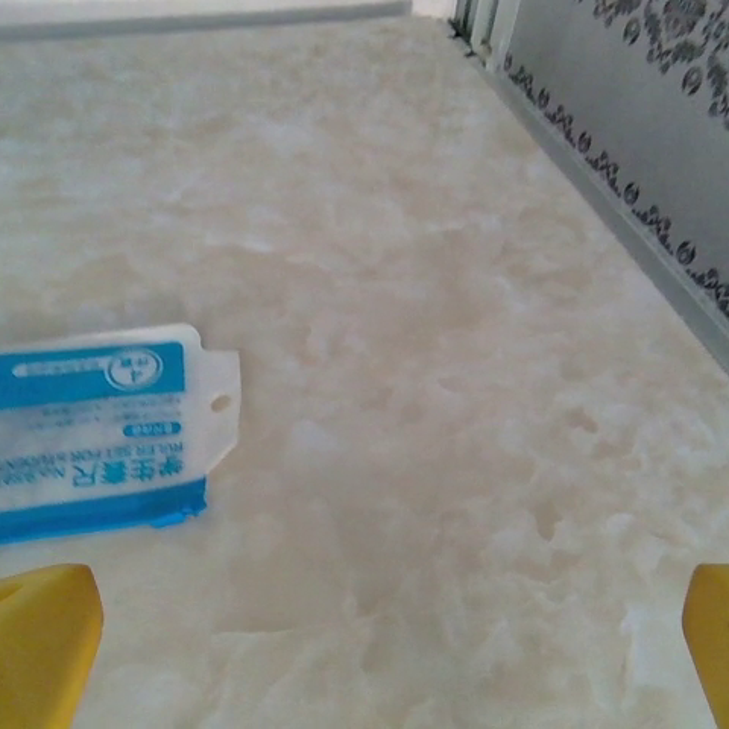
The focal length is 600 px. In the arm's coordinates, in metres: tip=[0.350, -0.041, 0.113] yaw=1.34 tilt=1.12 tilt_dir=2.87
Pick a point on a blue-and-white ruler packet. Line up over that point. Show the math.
Blue-and-white ruler packet: pixel (96, 432)
Going straight down, the gripper lands at: (366, 707)
Gap right in the image ≈ -0.099 m
Gap up in the image ≈ 0.084 m
Image right, in the arm's axes = (cos(yaw), sin(yaw)) = (cos(1.34), sin(1.34)) = (0.229, 0.973)
Image up, in the arm's axes = (-sin(yaw), cos(yaw)) = (-0.973, 0.229)
Move = gap right × image right + gap up × image up = -0.099 × (0.229, 0.973) + 0.084 × (-0.973, 0.229) = (-0.104, -0.077) m
Target = tip + move = (0.350, -0.041) + (-0.104, -0.077) = (0.246, -0.118) m
Length of the move = √((-0.104)² + (-0.077)²) = 0.129 m
Lined up before the move (within 0.02 m)? 0.129 ≥ 0.02, so no
